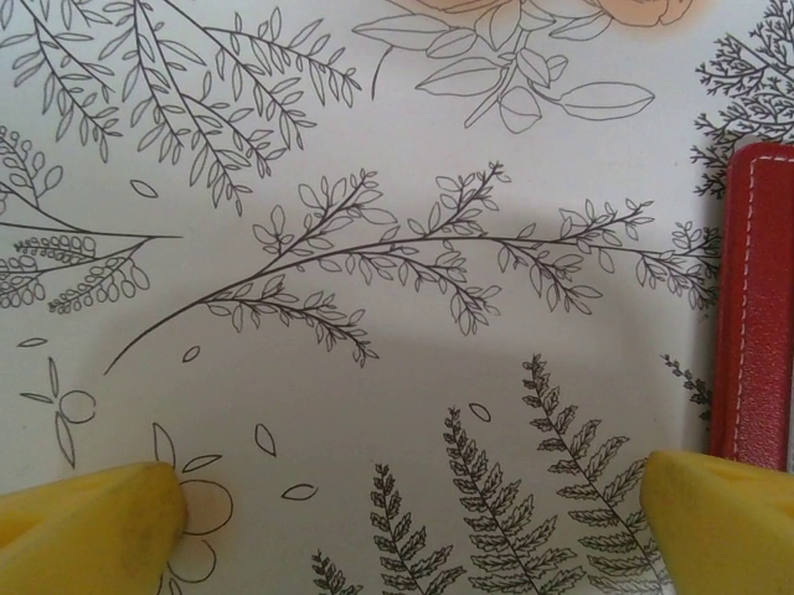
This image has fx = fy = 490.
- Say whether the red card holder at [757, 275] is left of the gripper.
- No
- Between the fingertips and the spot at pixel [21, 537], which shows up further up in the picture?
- In the picture, the fingertips appear further up.
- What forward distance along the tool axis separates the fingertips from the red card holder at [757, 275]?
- 1.8 centimetres more.
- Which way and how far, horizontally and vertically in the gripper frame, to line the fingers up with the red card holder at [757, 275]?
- You'd move 6.9 centimetres to the right and 3.5 centimetres up.
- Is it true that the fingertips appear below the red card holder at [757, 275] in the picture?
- Yes.
